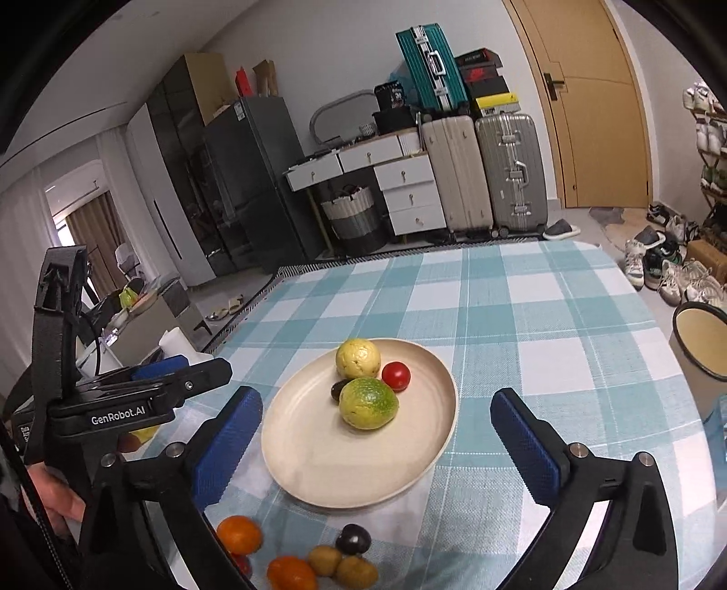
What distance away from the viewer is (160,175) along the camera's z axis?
2.37 metres

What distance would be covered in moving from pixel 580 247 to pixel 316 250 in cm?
228.0

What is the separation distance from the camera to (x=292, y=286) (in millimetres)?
654

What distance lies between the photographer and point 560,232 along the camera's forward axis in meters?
1.60

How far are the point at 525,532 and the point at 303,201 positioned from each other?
2.58m

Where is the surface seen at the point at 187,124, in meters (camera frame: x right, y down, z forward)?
(-2.036, -2.054, 1.947)

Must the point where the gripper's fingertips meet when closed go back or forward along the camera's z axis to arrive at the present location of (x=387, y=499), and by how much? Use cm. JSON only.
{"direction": "forward", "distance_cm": 6.7}

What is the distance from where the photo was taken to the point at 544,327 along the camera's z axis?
0.990ft

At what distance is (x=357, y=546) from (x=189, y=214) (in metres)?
3.68

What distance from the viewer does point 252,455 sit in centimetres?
26.8

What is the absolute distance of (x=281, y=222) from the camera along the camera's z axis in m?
2.21

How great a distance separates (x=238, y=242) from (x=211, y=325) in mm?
1268

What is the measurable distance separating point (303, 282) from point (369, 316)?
0.913 ft

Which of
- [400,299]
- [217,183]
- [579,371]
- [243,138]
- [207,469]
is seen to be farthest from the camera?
[217,183]

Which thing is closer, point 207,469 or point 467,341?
point 207,469

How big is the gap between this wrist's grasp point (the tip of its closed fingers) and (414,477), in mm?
116

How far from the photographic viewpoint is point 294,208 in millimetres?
2190

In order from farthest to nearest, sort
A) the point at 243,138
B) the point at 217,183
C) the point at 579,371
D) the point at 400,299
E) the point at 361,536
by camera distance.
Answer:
the point at 217,183 → the point at 243,138 → the point at 400,299 → the point at 579,371 → the point at 361,536

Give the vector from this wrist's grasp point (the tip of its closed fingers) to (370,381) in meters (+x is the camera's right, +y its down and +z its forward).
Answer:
(-0.006, 0.025, 0.123)

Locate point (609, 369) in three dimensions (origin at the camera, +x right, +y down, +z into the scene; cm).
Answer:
(24.5, 5.8, 21.4)

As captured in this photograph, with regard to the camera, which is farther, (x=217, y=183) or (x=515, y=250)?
(x=217, y=183)

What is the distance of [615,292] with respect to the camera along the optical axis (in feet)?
0.99

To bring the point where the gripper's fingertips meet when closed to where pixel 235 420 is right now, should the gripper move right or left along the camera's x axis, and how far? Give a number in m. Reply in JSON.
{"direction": "left", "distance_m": 0.052}

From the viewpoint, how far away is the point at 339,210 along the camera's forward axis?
199.8 centimetres

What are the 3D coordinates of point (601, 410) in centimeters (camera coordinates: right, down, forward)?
(21.0, 9.0, 18.6)

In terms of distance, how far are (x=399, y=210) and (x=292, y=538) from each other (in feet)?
6.64

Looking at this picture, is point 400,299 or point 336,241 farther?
point 336,241
